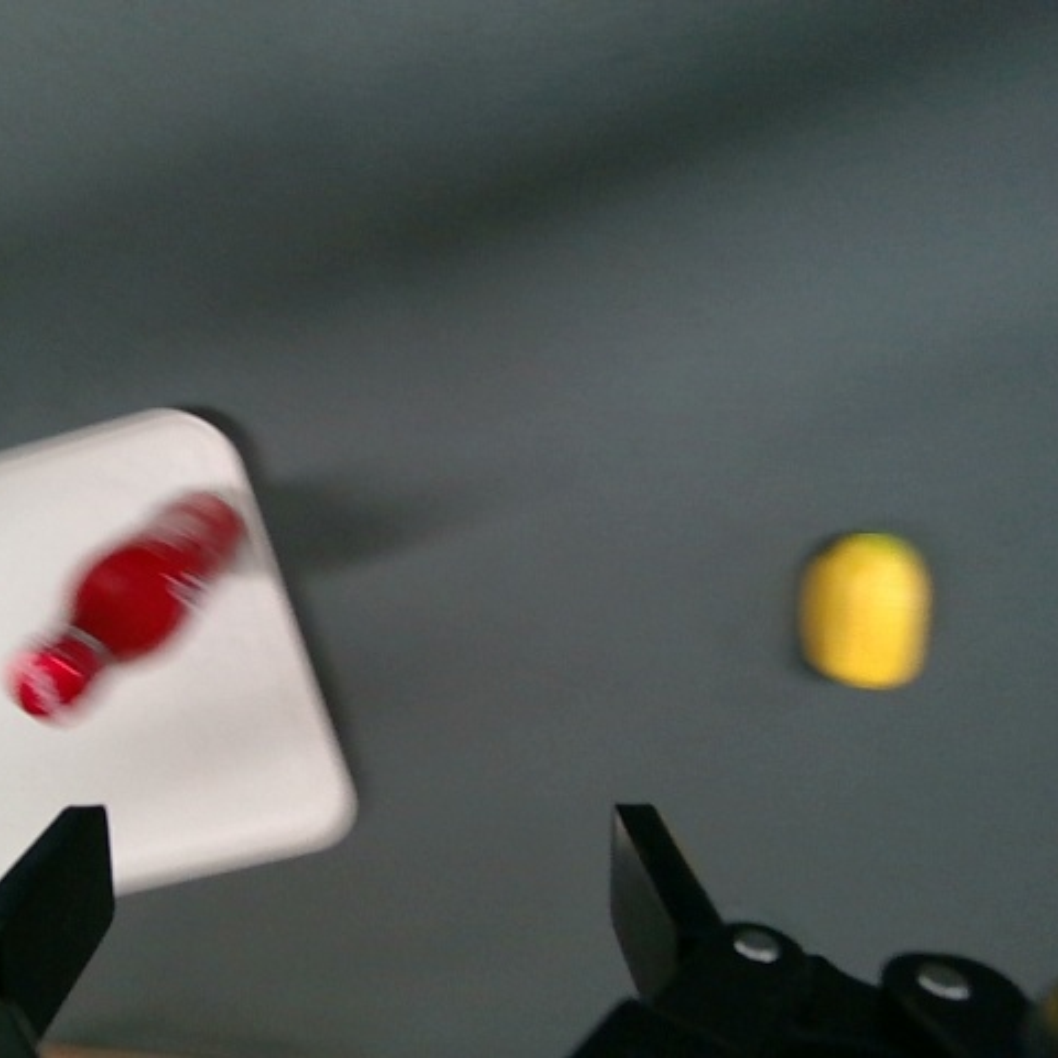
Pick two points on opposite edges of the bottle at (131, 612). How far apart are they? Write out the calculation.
Real size ≈ 4.2 cm
Endpoints: (88, 568), (162, 643)
Size in the image = √((162 - 88)² + (643 - 568)²) = 105 px
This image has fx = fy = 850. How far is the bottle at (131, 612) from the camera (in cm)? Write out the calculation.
Distance = focal length · real size / size in the image = 850 · 4.2 / 105 = 34.0 cm
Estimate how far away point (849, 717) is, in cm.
47.8
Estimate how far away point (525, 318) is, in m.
0.429
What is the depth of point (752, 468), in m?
0.444
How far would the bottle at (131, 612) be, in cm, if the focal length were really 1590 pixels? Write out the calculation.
Distance = focal length · real size / size in the image = 1590 · 4.2 / 105 = 63.6 cm
